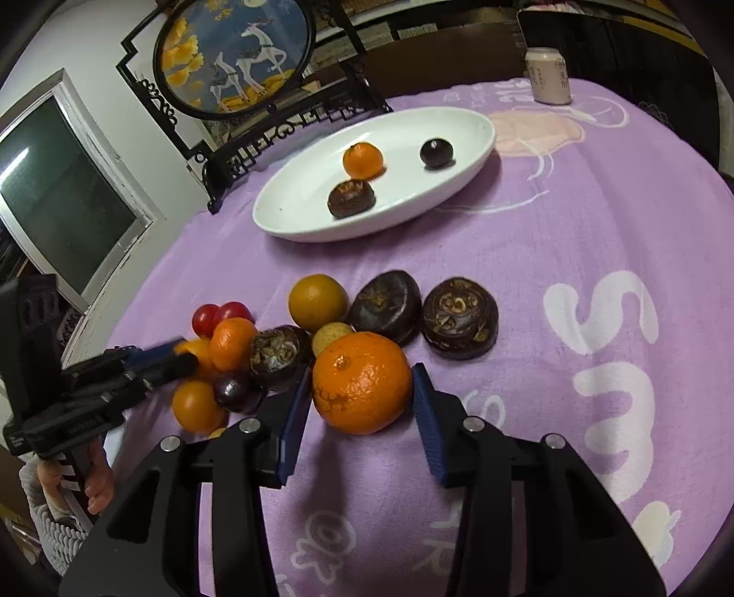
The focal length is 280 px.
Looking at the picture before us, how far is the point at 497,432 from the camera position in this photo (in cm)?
7.2

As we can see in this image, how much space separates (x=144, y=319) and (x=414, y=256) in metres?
0.391

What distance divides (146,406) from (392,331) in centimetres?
25.4

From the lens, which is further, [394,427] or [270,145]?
[270,145]

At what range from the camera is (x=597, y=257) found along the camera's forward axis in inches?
4.80

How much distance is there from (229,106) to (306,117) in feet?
0.500

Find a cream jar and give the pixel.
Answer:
[548,76]

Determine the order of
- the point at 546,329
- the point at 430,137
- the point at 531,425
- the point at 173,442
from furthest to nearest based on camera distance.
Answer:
the point at 430,137, the point at 546,329, the point at 531,425, the point at 173,442

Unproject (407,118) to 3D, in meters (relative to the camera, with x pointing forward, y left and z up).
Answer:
(0.305, -0.056, 0.233)

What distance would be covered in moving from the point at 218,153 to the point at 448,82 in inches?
34.23

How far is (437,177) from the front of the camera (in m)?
0.223

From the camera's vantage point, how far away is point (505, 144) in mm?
232

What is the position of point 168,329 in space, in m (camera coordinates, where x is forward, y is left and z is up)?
(0.269, 0.225, -0.034)

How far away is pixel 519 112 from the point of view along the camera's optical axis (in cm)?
27.3

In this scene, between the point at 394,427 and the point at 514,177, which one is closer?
the point at 394,427

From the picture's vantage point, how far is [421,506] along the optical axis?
9.2 cm

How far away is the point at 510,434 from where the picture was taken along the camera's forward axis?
0.097 meters

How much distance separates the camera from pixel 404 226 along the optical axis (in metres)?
0.207
